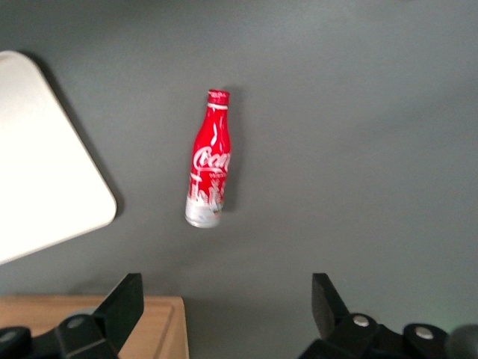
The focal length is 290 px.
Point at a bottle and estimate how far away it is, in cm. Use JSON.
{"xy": [211, 149], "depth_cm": 36.6}
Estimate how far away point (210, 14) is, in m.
0.359
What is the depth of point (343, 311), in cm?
10.5
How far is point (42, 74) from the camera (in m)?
0.381
